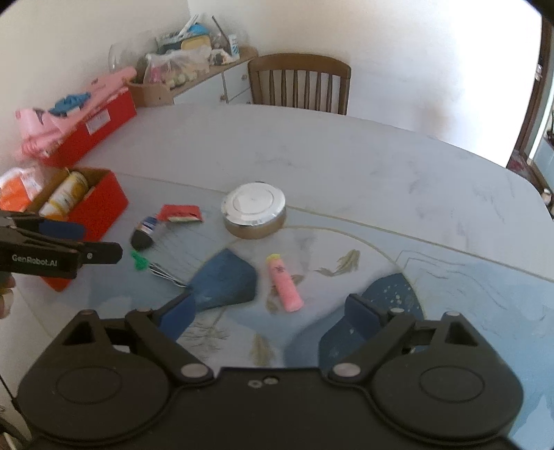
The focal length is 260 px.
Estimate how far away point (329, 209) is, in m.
0.313
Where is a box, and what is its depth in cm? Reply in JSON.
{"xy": [104, 202], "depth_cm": 30.8}
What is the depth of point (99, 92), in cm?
46.9
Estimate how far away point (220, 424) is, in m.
0.040
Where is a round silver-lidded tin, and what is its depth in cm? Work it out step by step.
Location: (255, 211)
Edge pixels: (223, 214), (285, 207)
Apparent size = √((285 - 223)² + (214 - 207)²) = 62 px
Physical size ≈ 7.2 cm
Depth = focal length × physical size / apparent size = 260 × 7.2 / 62 = 30.2 cm
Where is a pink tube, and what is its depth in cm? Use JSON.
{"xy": [291, 300], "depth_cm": 22.7}
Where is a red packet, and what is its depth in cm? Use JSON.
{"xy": [173, 213], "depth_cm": 30.5}
